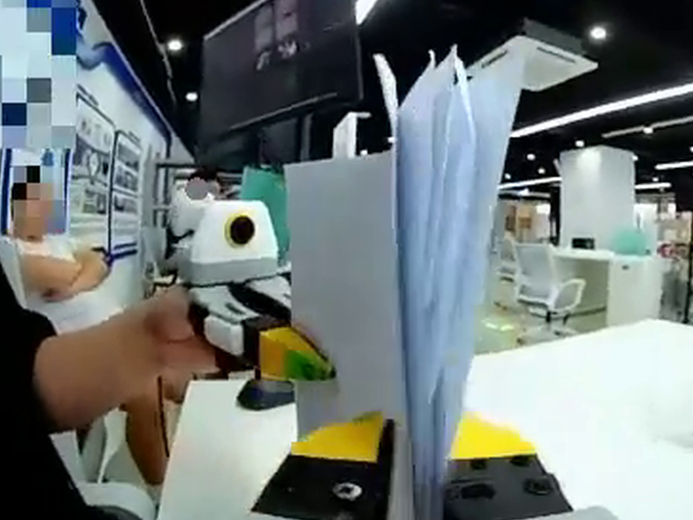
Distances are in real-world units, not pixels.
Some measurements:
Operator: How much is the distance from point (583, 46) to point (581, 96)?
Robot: 141 cm.
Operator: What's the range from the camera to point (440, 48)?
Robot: 336 cm.
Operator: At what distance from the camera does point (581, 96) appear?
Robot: 382 cm.
